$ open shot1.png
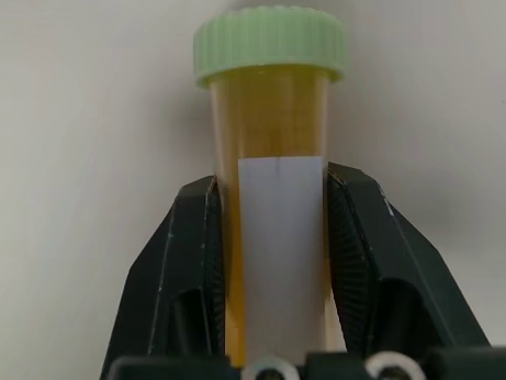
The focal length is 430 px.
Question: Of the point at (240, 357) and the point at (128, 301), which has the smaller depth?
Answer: The point at (128, 301).

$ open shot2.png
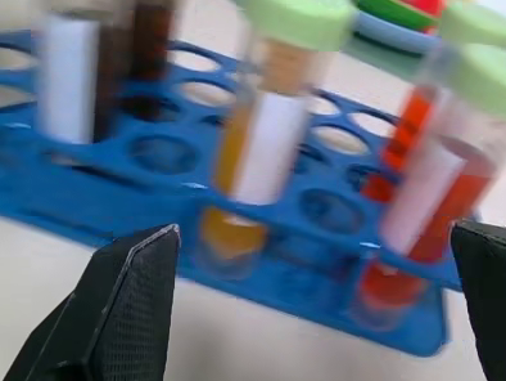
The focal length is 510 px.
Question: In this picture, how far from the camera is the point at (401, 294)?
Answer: 8.0 in.

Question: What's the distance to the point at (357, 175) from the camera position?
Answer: 9.5 in.

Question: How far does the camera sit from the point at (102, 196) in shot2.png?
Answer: 7.8 in.

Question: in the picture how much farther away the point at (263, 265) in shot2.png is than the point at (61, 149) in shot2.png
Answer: 1.2 in.

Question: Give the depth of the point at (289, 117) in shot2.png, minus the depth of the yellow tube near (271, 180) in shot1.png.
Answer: 3.5 in.

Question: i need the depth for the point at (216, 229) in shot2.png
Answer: 7.9 in.

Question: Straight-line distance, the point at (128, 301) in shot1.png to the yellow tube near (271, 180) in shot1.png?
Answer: 1.4 in.

